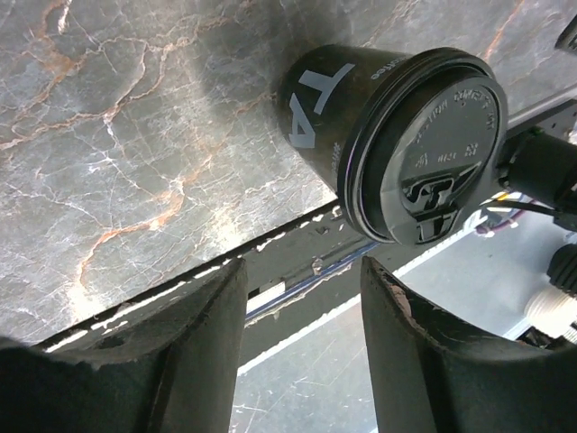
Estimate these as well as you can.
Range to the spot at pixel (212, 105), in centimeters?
20.7
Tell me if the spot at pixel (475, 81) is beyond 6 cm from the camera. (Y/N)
Y.
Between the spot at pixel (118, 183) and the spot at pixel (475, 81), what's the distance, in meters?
0.172
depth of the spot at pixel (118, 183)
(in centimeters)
20.3
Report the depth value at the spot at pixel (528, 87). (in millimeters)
357
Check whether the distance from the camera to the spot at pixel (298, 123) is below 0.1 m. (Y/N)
N.
